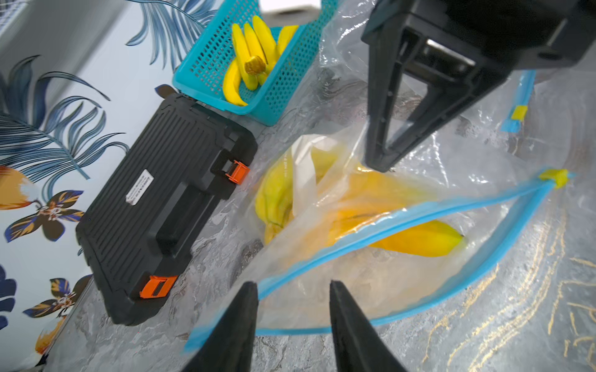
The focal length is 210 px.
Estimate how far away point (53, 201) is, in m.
0.413
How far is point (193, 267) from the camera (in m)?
0.391
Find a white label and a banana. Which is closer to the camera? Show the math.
White label: at (146, 179), depth ~ 40.8 cm
Banana: at (241, 48), depth ~ 46.9 cm
Depths: 40.8 < 46.9
Answer: white label
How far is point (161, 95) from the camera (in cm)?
49.5
